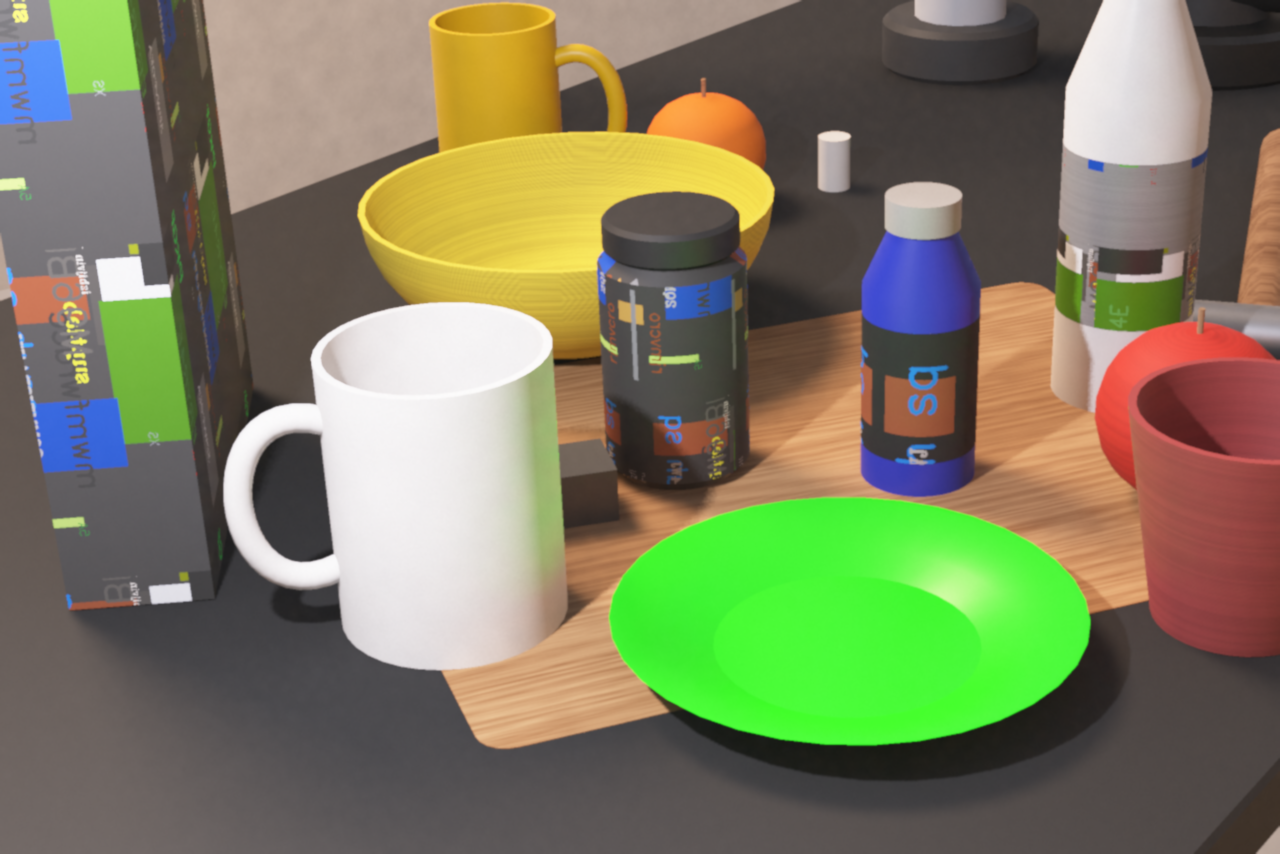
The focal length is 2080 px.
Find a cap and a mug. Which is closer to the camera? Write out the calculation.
Cap: pixel (834, 161), depth ≈ 117.8 cm
Mug: pixel (427, 484), depth ≈ 71.1 cm
Compare the depths: 71.1 < 117.8
Answer: mug
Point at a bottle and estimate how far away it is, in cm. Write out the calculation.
Pixel: (920, 347)
Opposite edges: (861, 338), (978, 340)
Apparent size = √((978 - 861)² + (340 - 338)²) = 117 px
Real size ≈ 4.6 cm
Distance = focal length · real size / apparent size = 2080 · 4.6 / 117 = 81.8 cm
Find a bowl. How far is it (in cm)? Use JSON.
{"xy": [538, 220], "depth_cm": 108.5}
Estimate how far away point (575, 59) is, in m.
1.12
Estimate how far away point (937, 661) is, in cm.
72.9
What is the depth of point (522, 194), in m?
1.09
